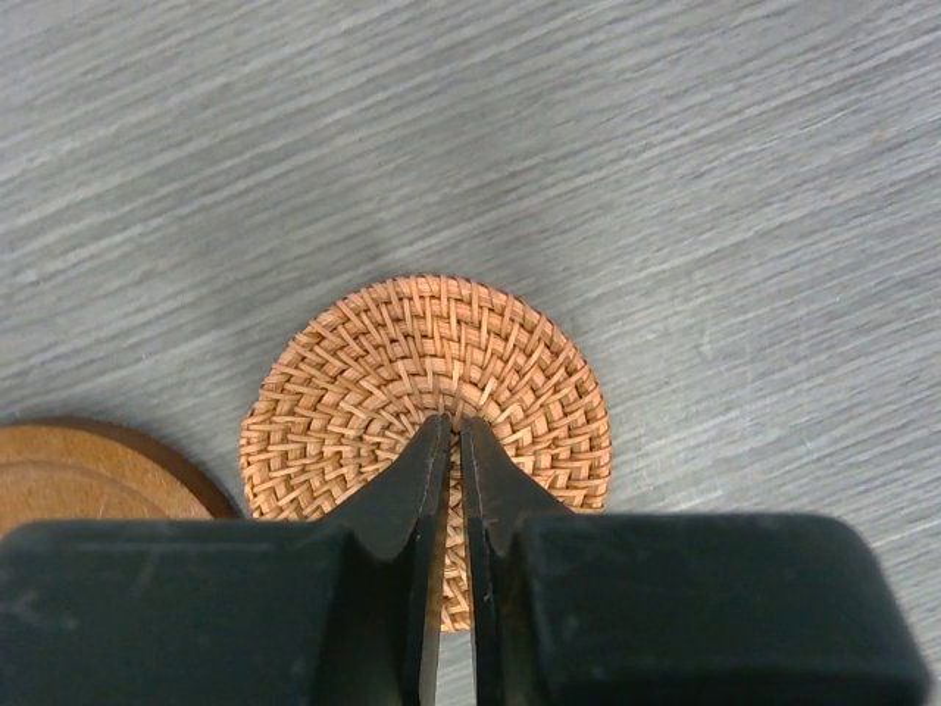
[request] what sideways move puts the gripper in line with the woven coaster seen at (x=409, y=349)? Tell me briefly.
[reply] Should be 0.012 m left.
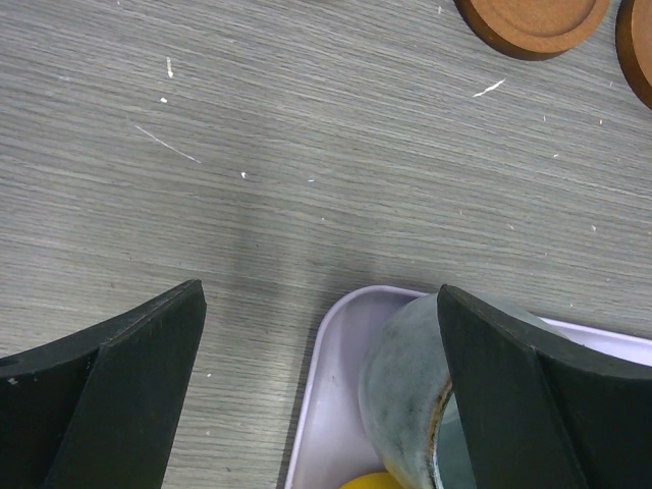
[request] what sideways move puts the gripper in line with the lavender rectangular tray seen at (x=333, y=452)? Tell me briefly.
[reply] Should be 0.006 m right.
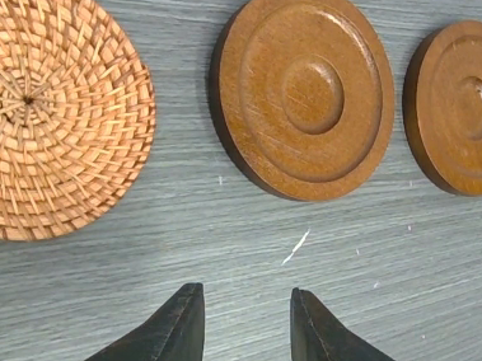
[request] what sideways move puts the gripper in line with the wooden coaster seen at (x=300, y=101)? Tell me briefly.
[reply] Should be 0.026 m right.
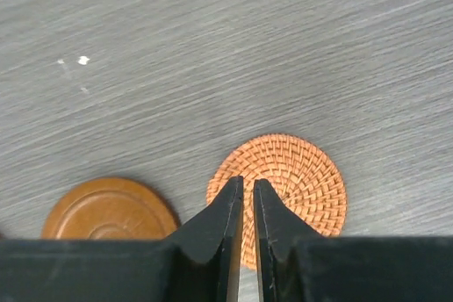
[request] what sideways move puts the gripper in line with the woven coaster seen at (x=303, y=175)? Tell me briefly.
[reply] Should be 0.038 m right.
